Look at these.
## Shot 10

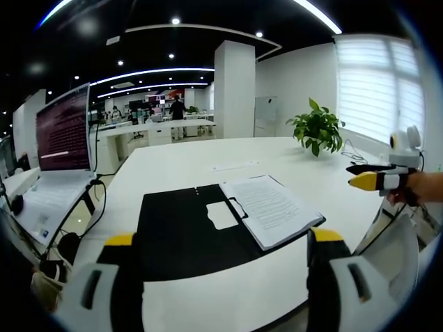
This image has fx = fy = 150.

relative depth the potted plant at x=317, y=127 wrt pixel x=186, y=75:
-5.02 meters.
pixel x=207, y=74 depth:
5.95 meters.
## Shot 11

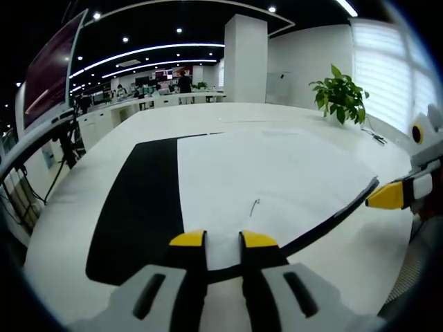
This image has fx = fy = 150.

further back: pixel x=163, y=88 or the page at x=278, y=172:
Pixel x=163, y=88.
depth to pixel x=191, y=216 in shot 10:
0.37 meters.
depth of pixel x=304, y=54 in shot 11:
2.04 meters.
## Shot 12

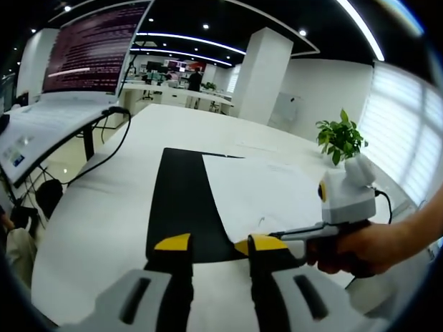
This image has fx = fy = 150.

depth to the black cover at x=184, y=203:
0.25 meters.
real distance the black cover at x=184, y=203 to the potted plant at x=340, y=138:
0.96 meters.
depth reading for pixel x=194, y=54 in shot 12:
5.41 meters.
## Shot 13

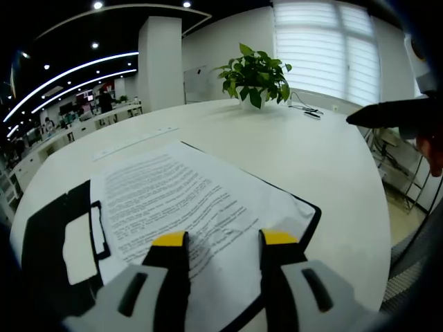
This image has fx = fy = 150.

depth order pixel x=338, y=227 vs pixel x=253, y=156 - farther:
Pixel x=253, y=156.
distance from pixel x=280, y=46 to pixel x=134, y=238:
2.66 meters.
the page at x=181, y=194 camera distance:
0.16 meters.
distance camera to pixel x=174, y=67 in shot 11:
5.55 meters.
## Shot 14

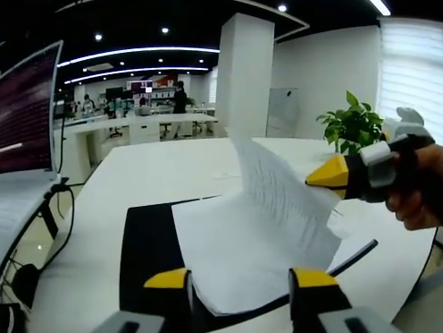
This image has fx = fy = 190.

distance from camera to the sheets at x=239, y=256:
0.28 meters.
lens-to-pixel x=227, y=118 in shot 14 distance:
2.91 meters.
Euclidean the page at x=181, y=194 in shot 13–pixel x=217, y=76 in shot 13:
3.10 meters.
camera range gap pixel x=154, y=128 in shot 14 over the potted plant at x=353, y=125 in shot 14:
1.49 meters.
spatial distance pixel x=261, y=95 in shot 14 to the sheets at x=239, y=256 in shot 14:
3.07 meters.
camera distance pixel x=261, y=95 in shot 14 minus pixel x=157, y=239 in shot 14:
2.64 meters.
